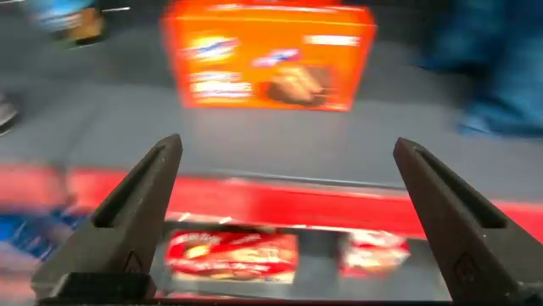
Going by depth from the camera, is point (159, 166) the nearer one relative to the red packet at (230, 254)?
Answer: Yes
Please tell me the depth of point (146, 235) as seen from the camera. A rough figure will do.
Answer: Approximately 9 centimetres.
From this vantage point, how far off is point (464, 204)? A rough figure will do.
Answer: The camera is 9 centimetres from point (464, 204).
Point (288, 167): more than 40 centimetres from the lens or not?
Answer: No
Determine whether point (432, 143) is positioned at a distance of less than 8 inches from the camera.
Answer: No
